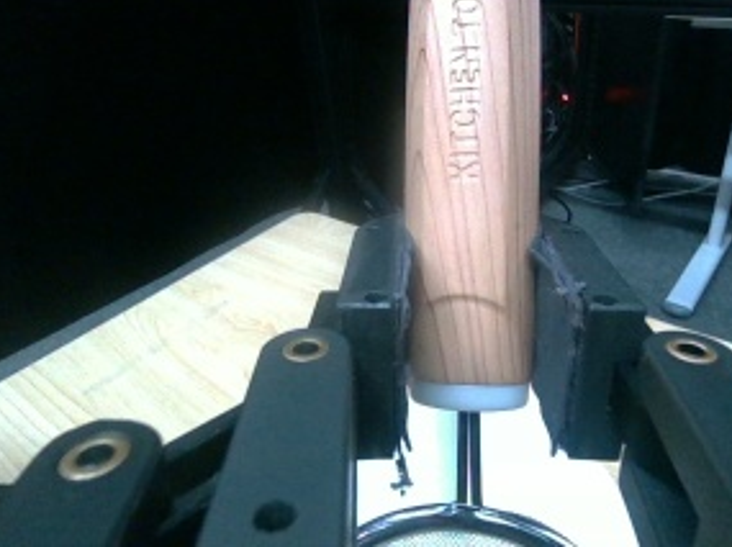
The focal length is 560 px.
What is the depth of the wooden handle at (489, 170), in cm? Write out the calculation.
True size ~ 2.3 cm
Edge pixels: (407, 170), (538, 170)
Size in the image = 538 - 407 = 131 px
Distance from the camera = focal length * true size / size in the image = 560 * 2.3 / 131 = 9.8 cm
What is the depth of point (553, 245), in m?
0.09
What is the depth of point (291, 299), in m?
0.56
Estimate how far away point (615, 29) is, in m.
1.72
